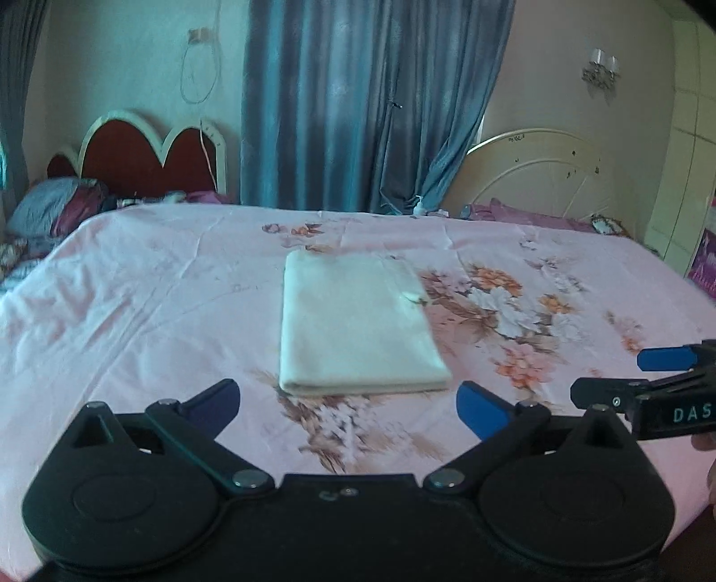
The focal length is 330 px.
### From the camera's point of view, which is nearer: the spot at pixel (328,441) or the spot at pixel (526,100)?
spot at pixel (328,441)

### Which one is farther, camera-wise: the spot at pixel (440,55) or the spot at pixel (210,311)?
spot at pixel (440,55)

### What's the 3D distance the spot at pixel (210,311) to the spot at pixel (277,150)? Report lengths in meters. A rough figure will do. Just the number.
1.5

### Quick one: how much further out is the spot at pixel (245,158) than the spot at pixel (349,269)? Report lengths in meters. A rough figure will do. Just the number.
1.1

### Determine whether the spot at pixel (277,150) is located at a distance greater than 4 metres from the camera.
No

